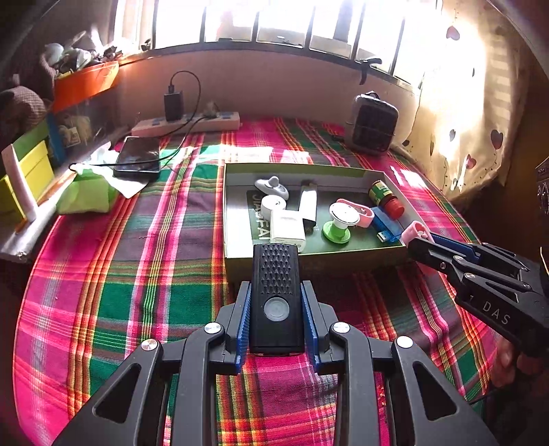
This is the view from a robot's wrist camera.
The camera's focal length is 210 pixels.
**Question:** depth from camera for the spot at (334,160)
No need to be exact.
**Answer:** 37 cm.

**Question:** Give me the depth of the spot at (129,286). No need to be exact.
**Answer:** 16 cm.

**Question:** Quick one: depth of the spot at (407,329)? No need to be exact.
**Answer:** 16 cm.

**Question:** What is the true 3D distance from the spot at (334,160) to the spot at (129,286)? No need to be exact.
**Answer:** 38 cm.

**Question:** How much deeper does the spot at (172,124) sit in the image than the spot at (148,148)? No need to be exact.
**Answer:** 7 cm.

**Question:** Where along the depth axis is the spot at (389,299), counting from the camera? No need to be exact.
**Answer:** 19 cm.

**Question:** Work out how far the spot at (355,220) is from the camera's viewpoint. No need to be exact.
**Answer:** 21 cm.

